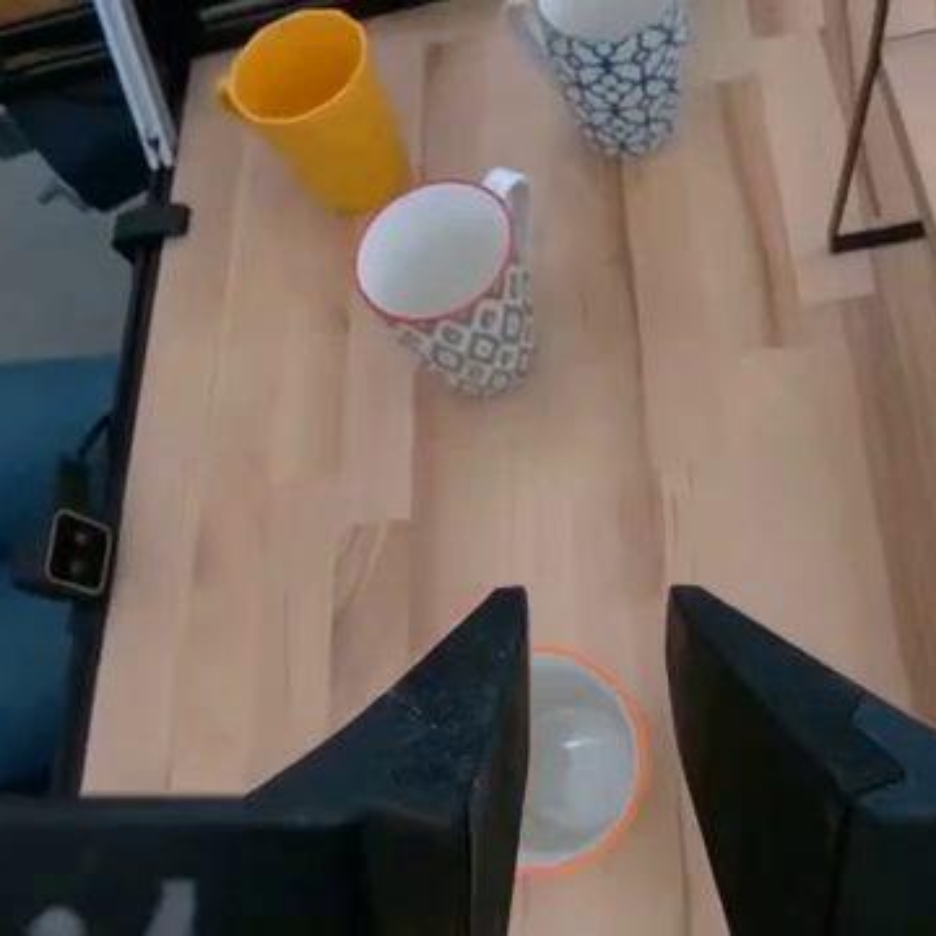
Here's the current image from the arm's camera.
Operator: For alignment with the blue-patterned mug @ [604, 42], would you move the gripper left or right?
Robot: right
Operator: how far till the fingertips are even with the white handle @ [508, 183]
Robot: ~37.0 cm
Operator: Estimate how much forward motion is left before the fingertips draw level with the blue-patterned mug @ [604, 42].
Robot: ~40.3 cm
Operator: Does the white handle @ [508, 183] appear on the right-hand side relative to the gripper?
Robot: no
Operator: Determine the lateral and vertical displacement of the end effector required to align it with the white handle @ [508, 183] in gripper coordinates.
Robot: left by 1.9 cm, then up by 4.3 cm
